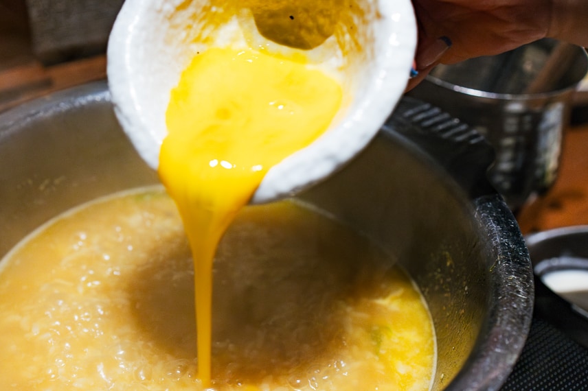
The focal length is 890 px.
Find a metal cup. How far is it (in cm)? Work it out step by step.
Location: (514, 110)
Edge pixels: (494, 55), (544, 192)
Size in pixels = sqrt((544 - 494)^2 + (192 - 55)^2) = 146 px
True size: about 8.2 cm
Depth = focal length * true size / size in pixels = 890 * 8.2 / 146 = 50.0 cm
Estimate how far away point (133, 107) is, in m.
0.349
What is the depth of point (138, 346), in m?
0.414
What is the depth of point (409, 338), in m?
0.425
